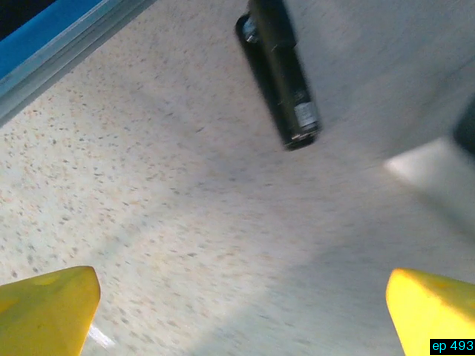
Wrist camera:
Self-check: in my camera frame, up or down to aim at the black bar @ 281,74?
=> up
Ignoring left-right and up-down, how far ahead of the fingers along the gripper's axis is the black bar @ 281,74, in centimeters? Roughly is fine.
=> 21cm
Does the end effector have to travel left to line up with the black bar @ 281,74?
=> no
